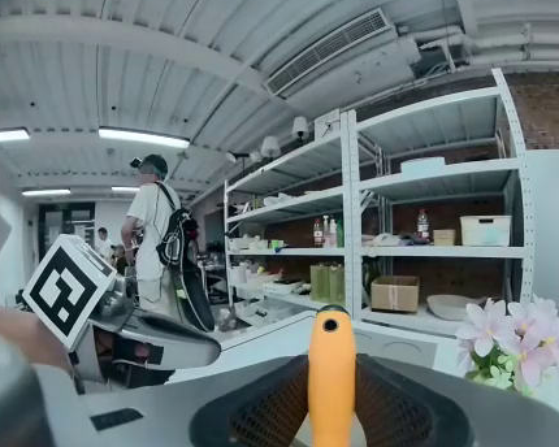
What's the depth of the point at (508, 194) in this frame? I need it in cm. 76cm
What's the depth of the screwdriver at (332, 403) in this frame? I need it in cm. 7cm
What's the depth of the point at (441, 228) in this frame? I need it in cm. 123cm
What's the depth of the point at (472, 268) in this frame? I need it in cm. 98cm
